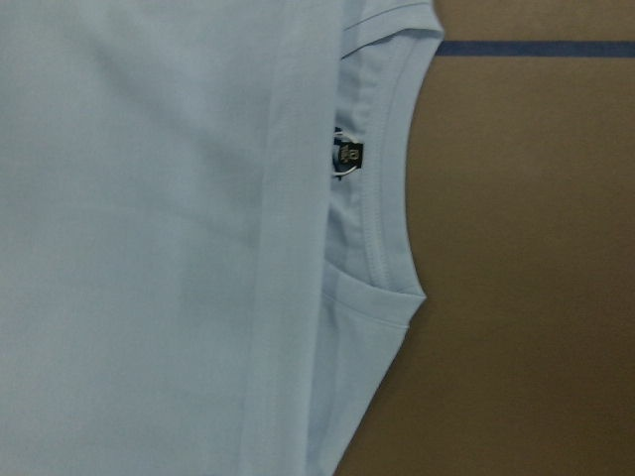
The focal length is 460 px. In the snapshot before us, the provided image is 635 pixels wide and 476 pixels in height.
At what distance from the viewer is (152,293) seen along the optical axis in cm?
29.1

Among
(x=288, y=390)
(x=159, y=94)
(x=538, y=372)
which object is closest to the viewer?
(x=538, y=372)

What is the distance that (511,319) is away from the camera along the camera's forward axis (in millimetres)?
247

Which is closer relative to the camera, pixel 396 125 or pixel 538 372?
pixel 538 372

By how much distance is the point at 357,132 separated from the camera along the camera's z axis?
28.0cm

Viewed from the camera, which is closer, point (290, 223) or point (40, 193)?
point (290, 223)

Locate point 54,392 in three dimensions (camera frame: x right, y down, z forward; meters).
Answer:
(-0.170, 0.100, 0.294)

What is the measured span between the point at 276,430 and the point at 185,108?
212mm

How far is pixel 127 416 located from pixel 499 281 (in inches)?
9.28

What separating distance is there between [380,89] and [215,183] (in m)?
0.119

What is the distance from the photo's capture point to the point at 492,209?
258 millimetres

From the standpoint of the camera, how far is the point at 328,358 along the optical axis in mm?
262

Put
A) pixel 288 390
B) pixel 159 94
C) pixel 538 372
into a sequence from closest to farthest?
pixel 538 372 → pixel 288 390 → pixel 159 94

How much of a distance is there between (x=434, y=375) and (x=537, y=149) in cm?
13.9

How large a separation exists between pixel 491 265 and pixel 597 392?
0.082 m

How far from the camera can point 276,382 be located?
0.874 feet

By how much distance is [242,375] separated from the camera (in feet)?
0.890

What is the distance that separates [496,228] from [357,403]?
0.408ft

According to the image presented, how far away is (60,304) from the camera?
0.303 metres

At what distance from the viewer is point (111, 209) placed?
30.5cm

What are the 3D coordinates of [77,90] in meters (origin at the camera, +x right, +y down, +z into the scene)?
(-0.172, -0.104, 0.327)

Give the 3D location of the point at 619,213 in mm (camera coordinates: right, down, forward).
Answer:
(161, -12, 245)
